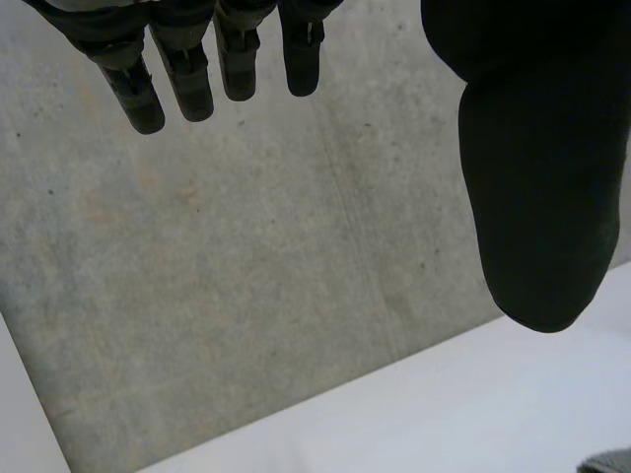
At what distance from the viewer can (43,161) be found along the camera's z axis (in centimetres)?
58.1

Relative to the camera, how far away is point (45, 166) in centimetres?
58.2

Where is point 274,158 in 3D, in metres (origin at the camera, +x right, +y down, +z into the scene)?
(-0.070, -0.137, 0.650)

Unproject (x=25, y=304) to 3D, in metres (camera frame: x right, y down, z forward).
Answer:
(-0.447, 0.099, 0.589)

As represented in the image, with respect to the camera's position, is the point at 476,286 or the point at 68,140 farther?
the point at 476,286

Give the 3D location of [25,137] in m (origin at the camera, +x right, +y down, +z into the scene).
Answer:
(-0.436, -0.153, 0.573)

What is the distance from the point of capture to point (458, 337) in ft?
2.382

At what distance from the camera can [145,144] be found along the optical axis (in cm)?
60.8

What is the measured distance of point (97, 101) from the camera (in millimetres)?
589

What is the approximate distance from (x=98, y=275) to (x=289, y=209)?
0.322m

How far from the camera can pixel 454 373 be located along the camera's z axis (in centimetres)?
62.7

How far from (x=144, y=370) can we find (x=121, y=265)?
0.175m

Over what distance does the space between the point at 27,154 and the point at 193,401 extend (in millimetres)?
467

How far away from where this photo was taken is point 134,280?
61.7 cm

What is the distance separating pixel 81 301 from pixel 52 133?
26.0 cm

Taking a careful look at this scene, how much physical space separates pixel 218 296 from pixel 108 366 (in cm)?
20.4

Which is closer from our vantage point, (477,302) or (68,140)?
(68,140)

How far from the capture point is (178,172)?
0.621 meters

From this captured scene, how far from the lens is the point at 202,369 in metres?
0.647

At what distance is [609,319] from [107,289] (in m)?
0.825
